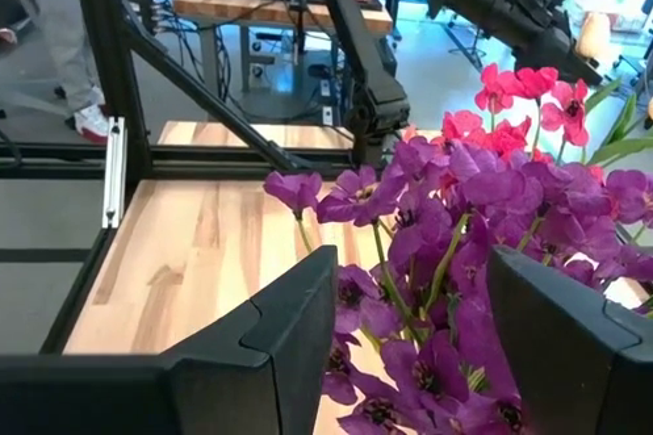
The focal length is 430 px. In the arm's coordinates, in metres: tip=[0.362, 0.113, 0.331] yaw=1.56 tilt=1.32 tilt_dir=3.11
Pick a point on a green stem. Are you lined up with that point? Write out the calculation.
Green stem: at (465, 217)
Spot straight below the gripper: (396, 394)
Offset right in the image ~ 0.020 m
Offset up in the image ~ 0.038 m
Image right, in the arm's axes = (cos(yaw), sin(yaw)) = (cos(1.56), sin(1.56)) = (0.011, 1.000)
Image up, in the arm's axes = (-sin(yaw), cos(yaw)) = (-1.000, 0.011)
Move = offset right * image right + offset up * image up = 0.020 * (0.011, 1.000) + 0.038 * (-1.000, 0.011) = (-0.038, 0.020) m
Target = tip + move = (0.362, 0.113) + (-0.038, 0.020) = (0.324, 0.133) m
Length of the move = sqrt((-0.038)**2 + 0.020**2) = 0.043 m
Lined up (within 0.02 m)? 0.043 >= 0.02, so no
